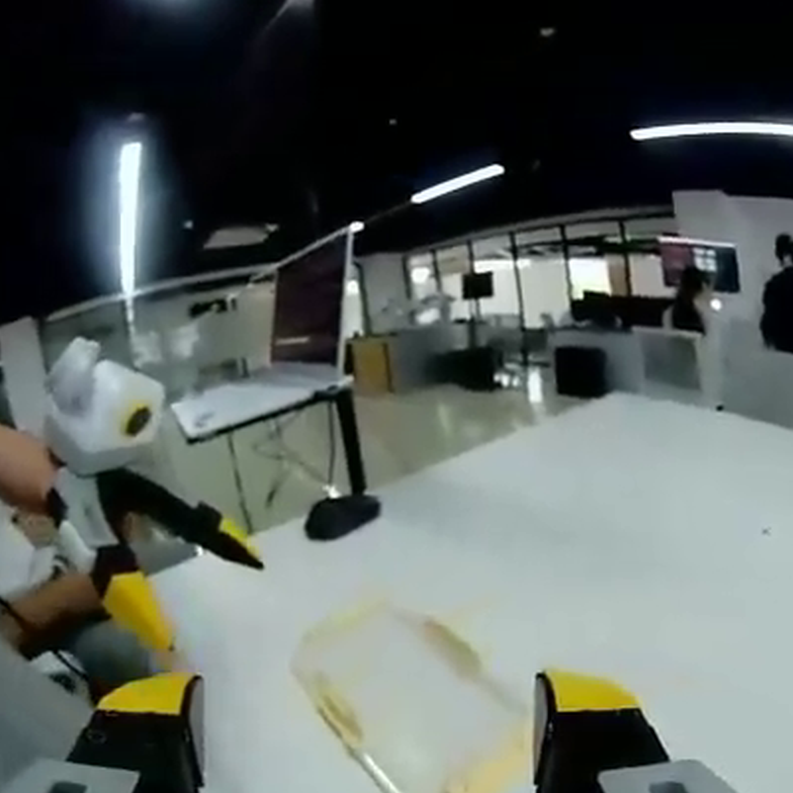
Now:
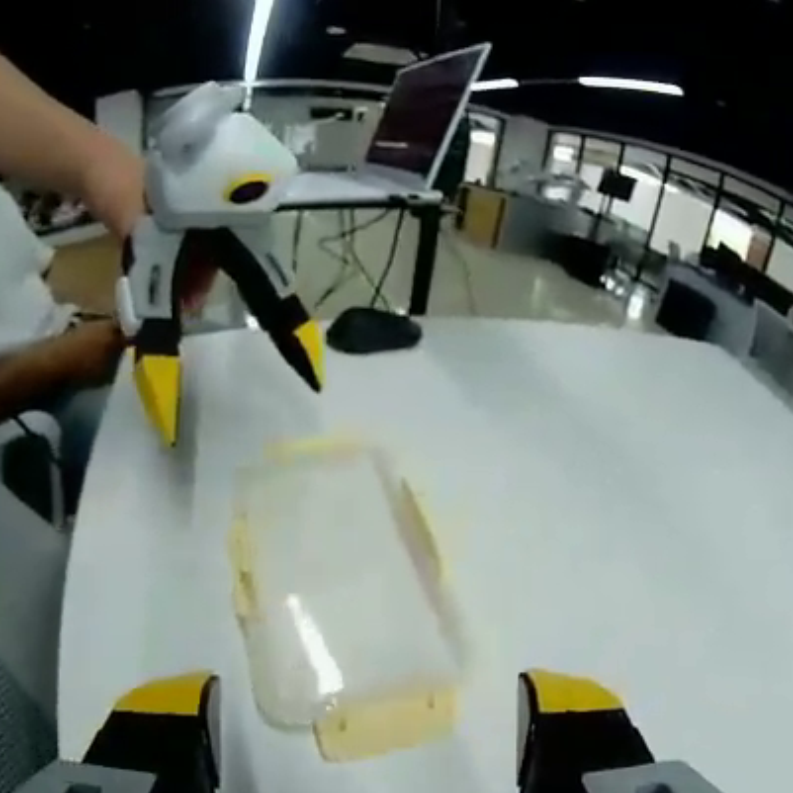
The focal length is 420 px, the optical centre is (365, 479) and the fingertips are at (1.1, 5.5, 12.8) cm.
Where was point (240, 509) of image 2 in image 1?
[315, 680]
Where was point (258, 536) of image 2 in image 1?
[343, 692]
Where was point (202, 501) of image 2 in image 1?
[267, 697]
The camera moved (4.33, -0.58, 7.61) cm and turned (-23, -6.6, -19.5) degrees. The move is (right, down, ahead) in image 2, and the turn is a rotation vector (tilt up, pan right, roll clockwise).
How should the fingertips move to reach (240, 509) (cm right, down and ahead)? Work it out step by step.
Same point in image 1: (315, 680)
Lens distortion: too large to triangulate
Depth: about 25.8 cm
Right of the camera: about -7.9 cm
Down from the camera: about 1.9 cm
From the fingertips = (right, down, depth) - fingertips = (-7.9, 1.9, 25.8) - (1.1, 5.5, 12.8) = (-9.0, -3.6, 13.0) cm
Between the fingers? no
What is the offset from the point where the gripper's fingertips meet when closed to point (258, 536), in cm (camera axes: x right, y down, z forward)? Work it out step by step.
Same point in image 1: (343, 692)
Lens distortion: too large to triangulate
Depth: about 24.5 cm
Right of the camera: about -6.4 cm
Down from the camera: about 3.4 cm
From the fingertips = (right, down, depth) - fingertips = (-6.4, 3.4, 24.5) - (1.1, 5.5, 12.8) = (-7.5, -2.1, 11.7) cm
Between the fingers? no
